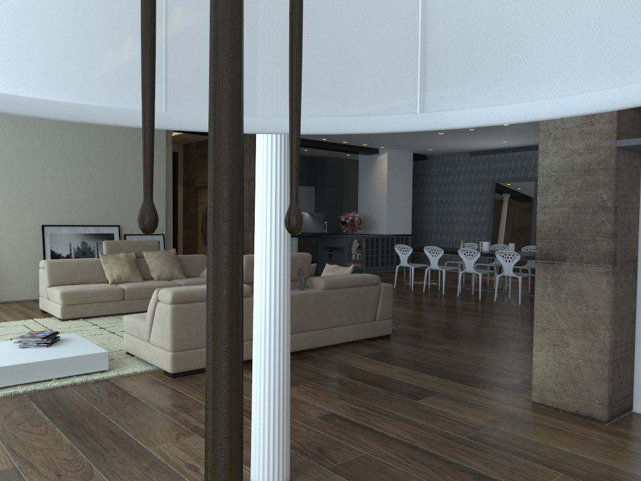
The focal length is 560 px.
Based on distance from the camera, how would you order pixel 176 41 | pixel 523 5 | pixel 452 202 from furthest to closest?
pixel 452 202
pixel 176 41
pixel 523 5

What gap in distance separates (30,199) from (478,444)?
24.9 feet

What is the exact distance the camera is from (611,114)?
3443 mm

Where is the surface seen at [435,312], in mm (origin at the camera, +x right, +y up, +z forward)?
(1605, -1001, 7757)

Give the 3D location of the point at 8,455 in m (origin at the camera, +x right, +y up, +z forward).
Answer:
(-1.65, -1.14, 2.94)

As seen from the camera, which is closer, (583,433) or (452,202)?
(583,433)

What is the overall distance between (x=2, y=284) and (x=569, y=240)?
25.4 ft

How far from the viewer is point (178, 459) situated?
2917 millimetres

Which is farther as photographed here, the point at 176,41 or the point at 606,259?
the point at 606,259

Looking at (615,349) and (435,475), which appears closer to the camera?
(435,475)

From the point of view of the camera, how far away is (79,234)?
8.77m

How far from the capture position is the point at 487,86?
535mm

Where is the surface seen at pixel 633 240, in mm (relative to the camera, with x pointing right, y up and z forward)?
(2066, -2, 3660)

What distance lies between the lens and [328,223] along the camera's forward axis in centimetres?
1521

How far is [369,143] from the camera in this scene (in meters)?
12.5

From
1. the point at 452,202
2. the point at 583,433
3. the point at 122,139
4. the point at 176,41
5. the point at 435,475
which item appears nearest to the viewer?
the point at 176,41

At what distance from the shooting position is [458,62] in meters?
0.55

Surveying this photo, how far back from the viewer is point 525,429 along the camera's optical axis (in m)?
3.39

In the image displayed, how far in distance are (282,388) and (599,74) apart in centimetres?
236

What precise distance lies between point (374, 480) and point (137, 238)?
7.58 metres

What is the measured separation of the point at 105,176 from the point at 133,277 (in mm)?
2389

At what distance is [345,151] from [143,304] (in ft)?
23.5

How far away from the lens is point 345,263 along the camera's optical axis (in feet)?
41.5
